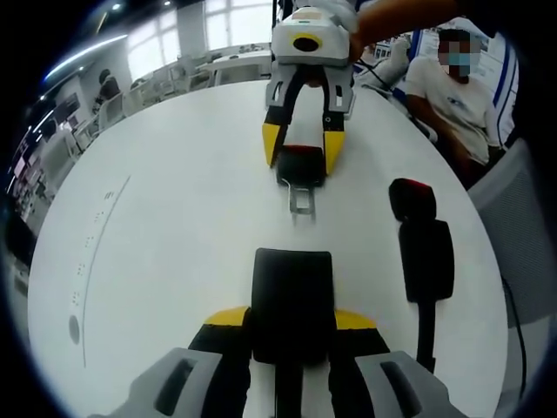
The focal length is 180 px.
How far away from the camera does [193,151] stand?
232mm

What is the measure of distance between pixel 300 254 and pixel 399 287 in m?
0.098

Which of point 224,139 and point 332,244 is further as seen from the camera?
point 224,139

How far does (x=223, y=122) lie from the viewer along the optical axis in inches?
11.03

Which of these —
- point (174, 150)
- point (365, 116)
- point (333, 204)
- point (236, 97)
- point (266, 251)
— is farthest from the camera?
point (236, 97)

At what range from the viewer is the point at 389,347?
104 mm

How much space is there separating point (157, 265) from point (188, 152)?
0.569 ft

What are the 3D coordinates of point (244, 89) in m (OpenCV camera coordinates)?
(-0.118, -0.370, 0.399)

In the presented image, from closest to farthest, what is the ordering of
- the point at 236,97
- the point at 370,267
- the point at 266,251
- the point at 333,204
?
the point at 266,251
the point at 370,267
the point at 333,204
the point at 236,97

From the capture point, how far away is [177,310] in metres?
0.120

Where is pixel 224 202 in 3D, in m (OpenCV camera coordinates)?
(-0.064, -0.021, 0.179)

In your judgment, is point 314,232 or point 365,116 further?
point 365,116

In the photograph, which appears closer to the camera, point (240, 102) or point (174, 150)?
point (174, 150)

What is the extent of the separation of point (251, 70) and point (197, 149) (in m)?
2.232

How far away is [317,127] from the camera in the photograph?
26.4cm

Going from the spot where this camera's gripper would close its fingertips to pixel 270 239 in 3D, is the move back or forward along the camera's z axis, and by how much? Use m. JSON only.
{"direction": "forward", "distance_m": 0.042}

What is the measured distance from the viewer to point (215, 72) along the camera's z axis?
3.928 feet

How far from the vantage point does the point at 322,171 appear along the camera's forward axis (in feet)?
0.607

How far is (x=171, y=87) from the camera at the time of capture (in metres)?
1.875

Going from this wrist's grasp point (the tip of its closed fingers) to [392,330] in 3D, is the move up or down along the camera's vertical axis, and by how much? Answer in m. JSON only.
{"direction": "down", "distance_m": 0.027}

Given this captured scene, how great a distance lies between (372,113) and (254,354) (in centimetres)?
44.6

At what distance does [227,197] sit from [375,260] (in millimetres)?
156

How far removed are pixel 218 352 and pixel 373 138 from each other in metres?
0.324

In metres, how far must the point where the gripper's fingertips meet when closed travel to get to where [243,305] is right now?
0.038

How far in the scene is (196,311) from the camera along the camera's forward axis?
0.396 ft

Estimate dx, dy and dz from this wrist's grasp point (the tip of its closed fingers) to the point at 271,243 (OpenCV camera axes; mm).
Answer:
(-16, -41, 40)

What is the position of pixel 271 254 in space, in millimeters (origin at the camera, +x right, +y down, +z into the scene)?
(-10, 20, 113)
